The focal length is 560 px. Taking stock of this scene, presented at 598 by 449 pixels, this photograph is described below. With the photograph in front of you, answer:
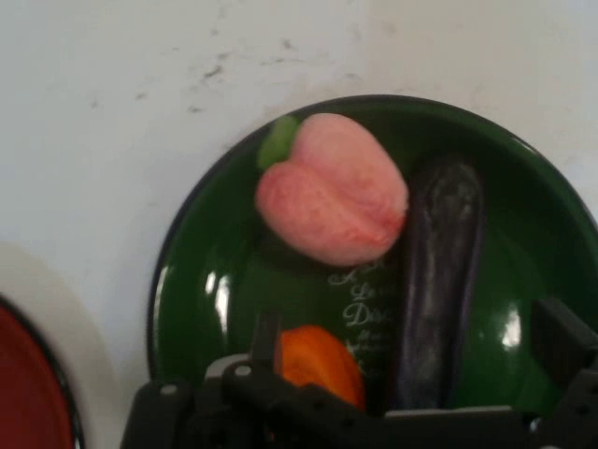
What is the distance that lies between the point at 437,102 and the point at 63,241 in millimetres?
228

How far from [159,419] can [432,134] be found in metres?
0.22

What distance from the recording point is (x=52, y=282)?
13.09 inches

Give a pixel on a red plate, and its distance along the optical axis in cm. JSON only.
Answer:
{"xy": [28, 394], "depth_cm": 31.0}

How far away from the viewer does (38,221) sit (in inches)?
13.49

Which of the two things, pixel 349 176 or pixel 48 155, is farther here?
pixel 48 155

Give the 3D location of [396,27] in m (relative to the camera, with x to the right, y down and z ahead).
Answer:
(0.058, -0.117, 0.339)

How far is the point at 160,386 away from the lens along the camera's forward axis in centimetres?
12.3

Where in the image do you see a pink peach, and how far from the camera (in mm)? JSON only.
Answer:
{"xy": [332, 192], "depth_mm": 258}

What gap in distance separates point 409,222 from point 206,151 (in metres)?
0.13

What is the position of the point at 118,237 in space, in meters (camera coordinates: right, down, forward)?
(-0.107, 0.008, 0.333)

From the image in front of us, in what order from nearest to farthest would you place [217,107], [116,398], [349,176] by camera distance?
[349,176], [116,398], [217,107]

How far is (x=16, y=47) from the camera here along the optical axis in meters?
0.37

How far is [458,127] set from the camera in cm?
28.8

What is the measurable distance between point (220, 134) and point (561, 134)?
0.19m

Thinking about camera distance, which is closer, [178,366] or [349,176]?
[349,176]

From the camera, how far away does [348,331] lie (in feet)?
0.98

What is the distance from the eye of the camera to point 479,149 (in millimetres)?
286

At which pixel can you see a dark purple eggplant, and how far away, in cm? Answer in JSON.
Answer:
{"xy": [439, 282], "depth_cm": 26.2}

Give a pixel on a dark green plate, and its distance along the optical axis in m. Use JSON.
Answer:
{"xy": [188, 282], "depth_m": 0.301}

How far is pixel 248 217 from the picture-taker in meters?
0.31
